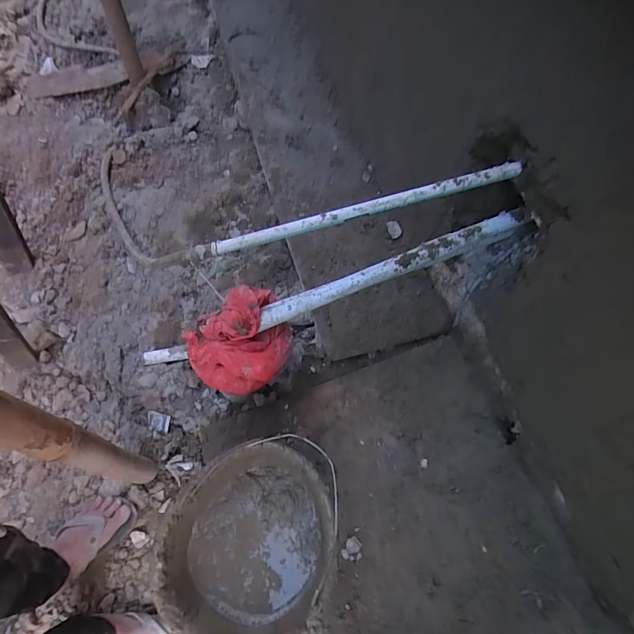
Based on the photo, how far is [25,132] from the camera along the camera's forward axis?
1.480 metres

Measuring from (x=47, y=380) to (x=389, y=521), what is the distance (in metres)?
0.899

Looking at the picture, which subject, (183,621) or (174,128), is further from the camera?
(174,128)

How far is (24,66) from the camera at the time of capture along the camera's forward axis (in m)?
1.575

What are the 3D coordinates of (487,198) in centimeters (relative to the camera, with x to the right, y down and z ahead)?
(31.4, -21.8, 74.4)

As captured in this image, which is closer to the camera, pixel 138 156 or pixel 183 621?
pixel 183 621

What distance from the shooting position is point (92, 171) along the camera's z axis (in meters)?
1.333

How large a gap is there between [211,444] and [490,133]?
0.802 m

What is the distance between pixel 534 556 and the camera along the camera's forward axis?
71.9cm

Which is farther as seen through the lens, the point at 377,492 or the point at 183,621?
the point at 377,492

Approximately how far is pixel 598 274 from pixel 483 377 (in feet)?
1.181

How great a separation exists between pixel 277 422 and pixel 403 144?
2.333 ft

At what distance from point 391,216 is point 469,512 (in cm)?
67.4

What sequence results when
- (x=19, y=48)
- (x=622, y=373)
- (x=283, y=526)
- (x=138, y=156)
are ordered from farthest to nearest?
(x=19, y=48)
(x=138, y=156)
(x=283, y=526)
(x=622, y=373)

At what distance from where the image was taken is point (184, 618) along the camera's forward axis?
60.6cm

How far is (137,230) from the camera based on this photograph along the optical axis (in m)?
1.071

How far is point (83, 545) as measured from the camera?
2.739ft

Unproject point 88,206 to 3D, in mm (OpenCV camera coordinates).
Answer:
(-675, -326, 1194)

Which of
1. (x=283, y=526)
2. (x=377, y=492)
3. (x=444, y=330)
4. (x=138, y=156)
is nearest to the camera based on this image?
(x=283, y=526)

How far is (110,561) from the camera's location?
88.1cm

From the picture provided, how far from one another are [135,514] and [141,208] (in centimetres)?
79.0

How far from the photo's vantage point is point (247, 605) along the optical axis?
2.150 ft

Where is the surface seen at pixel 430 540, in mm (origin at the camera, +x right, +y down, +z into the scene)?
(214, 423, 762)
